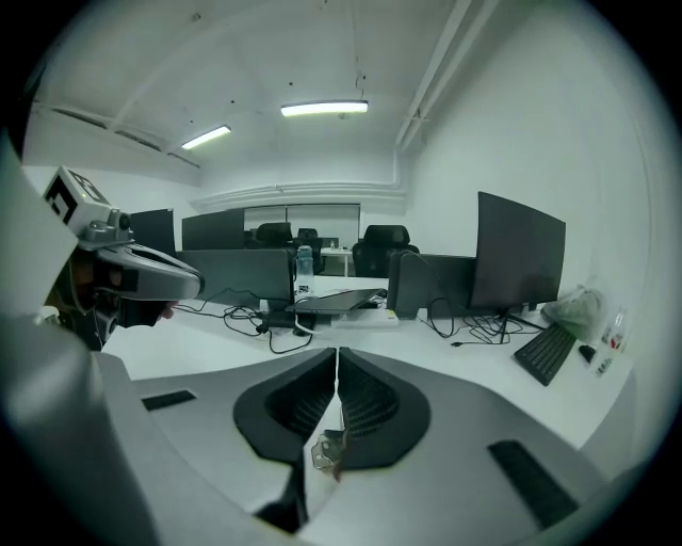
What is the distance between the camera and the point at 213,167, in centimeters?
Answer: 307.1 centimeters, roughly.
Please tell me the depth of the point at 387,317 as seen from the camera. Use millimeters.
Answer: Somewhere near 553 millimeters.
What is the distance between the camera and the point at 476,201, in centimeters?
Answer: Estimated at 121.7 centimeters.
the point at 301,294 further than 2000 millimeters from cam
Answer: No.
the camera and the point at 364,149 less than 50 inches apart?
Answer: No.
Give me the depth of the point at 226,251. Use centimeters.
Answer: 58.0 centimeters or so.
